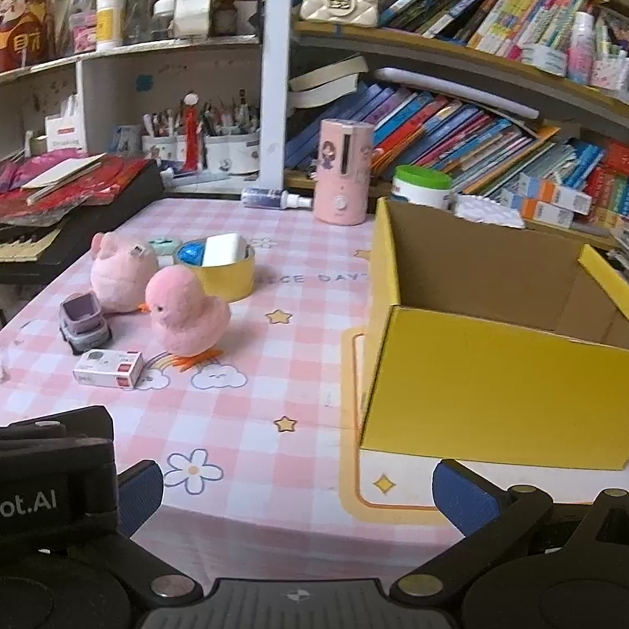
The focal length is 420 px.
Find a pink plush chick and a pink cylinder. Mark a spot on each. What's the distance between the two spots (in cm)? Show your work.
Pink plush chick: at (190, 320), depth ≈ 32.2 cm
Pink cylinder: at (346, 142), depth ≈ 55.9 cm
Gap across the image ≈ 33.2 cm
Depth gap = 55.9 − 32.2 = 23.7 cm
Straight-line distance = √(gap across the image² + depth gap²) = √(33.2² + 23.7²) = 40.8 cm
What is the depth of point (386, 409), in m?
0.271
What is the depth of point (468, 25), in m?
0.534
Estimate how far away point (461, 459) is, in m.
0.291
